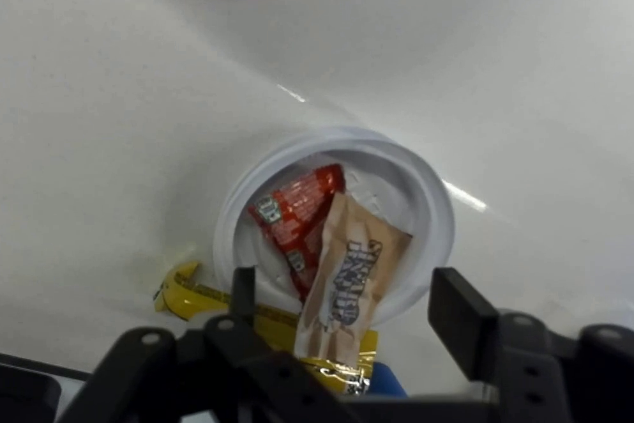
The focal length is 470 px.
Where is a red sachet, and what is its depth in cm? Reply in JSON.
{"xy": [290, 211], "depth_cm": 16.8}
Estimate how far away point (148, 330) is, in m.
0.116
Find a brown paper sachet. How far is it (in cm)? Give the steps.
Position in the image: (364, 243)
Edges: (324, 358), (373, 215)
Span in the image = sqrt((373 - 324)^2 + (358 - 215)^2) = 151 px
Physical span: about 5.8 cm
Distance from the camera = focal length * physical span / span in the image = 470 * 5.8 / 151 = 18.1 cm
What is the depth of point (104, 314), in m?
0.194
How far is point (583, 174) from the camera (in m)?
0.218
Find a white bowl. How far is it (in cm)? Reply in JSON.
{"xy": [395, 184], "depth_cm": 17.6}
